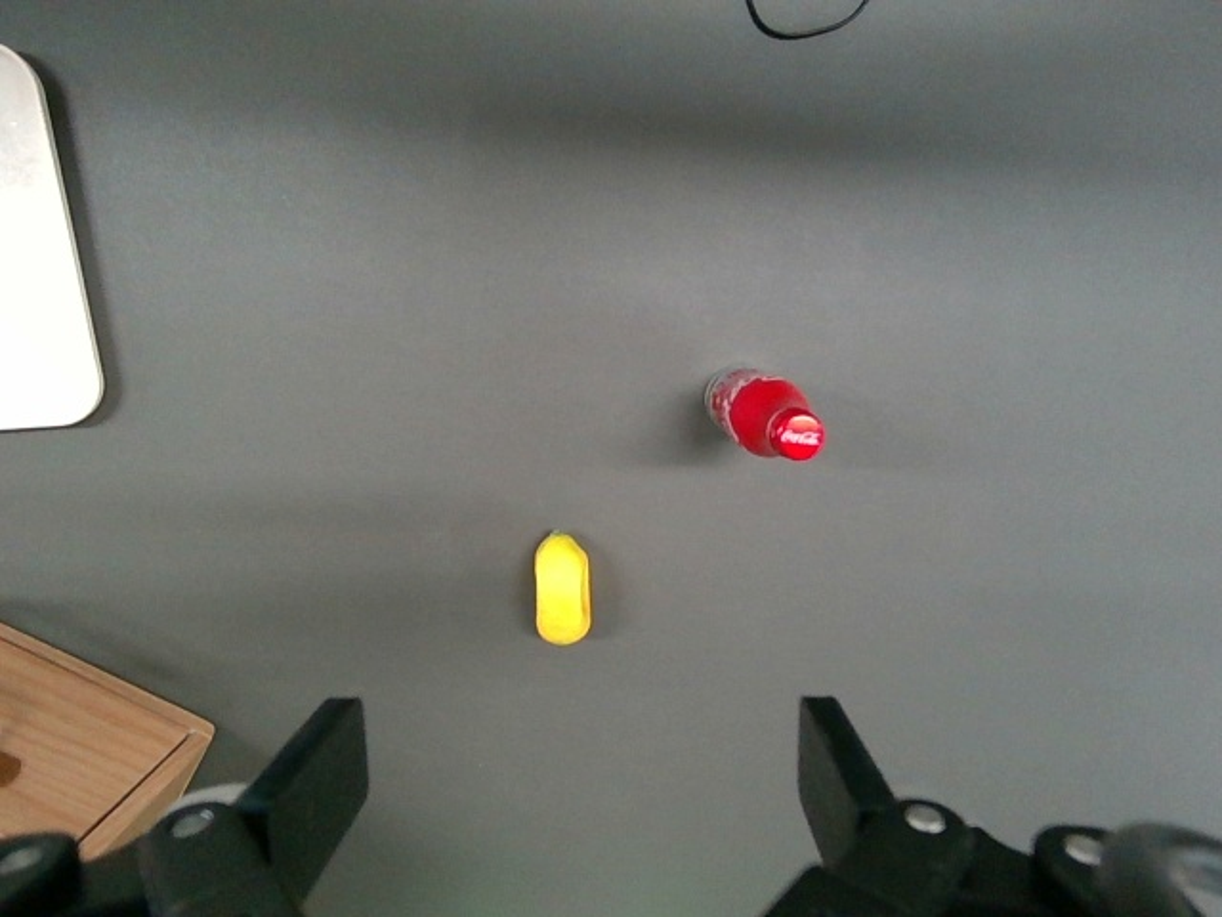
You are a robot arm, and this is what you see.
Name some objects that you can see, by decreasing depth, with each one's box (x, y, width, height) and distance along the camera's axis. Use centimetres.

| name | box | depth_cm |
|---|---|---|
| yellow object | [535, 531, 57, 115] | 58.0 |
| red coca-cola bottle | [705, 369, 120, 91] | 47.4 |

